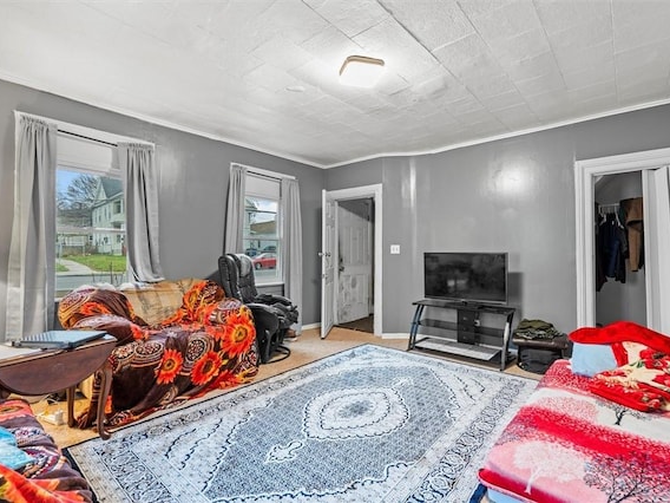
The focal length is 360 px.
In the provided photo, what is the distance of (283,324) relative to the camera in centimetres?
376

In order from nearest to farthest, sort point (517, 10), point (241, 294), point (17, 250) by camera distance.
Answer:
1. point (517, 10)
2. point (17, 250)
3. point (241, 294)

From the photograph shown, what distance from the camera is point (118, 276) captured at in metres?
3.67

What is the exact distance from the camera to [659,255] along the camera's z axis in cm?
321

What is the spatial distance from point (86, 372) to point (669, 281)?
4.50 metres

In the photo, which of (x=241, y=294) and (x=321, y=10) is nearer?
(x=321, y=10)

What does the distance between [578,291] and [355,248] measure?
3286 millimetres

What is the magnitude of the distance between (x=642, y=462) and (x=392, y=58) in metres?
2.53

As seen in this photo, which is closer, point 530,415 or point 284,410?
point 530,415

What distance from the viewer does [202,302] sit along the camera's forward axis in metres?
3.72

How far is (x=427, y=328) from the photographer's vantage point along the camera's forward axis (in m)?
4.81

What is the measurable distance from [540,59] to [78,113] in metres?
3.86

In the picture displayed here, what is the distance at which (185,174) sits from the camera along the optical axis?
4085 millimetres

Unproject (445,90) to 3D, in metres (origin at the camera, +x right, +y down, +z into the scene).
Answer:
(0.93, -1.35, 2.99)

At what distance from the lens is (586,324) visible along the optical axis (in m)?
3.51

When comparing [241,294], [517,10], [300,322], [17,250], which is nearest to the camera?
[517,10]

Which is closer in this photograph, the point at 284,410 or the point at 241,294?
the point at 284,410

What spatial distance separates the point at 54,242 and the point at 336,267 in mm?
3396

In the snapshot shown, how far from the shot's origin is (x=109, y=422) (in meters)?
2.40

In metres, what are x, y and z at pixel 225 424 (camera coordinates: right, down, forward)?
(-0.71, 1.14, 2.40)

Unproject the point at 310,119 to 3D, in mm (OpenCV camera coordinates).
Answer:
(-242, -1349, 3714)

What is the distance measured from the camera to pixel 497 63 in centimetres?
256

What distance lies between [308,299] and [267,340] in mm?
1781
